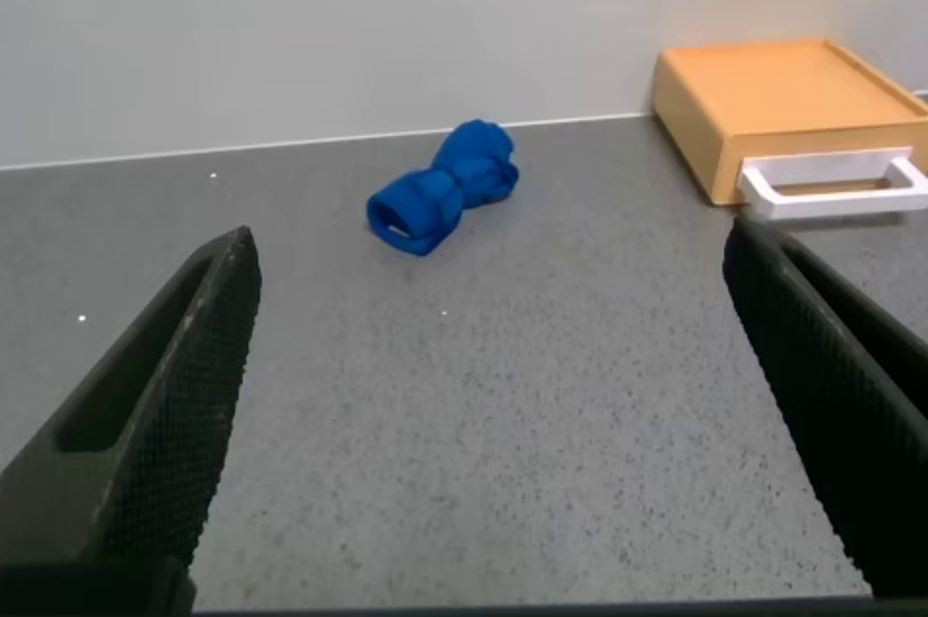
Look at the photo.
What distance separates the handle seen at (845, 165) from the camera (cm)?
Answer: 56.1cm or so.
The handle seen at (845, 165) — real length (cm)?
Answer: That's around 15.5cm.
